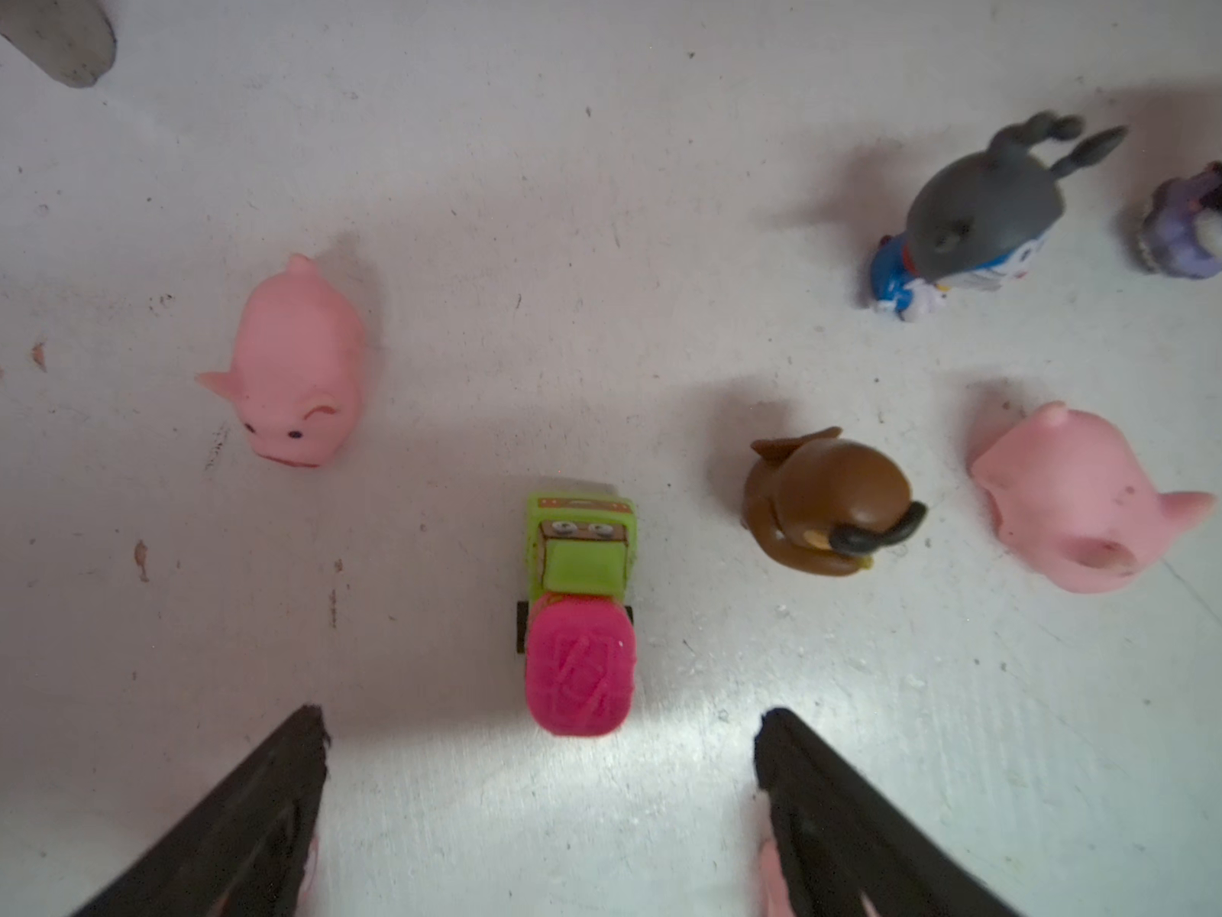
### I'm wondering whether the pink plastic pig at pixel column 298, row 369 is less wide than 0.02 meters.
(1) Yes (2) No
(2) No

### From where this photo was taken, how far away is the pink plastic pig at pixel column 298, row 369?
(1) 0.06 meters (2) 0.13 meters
(2) 0.13 meters

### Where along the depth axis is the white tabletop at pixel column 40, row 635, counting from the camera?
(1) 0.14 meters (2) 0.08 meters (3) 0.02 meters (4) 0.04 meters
(1) 0.14 meters

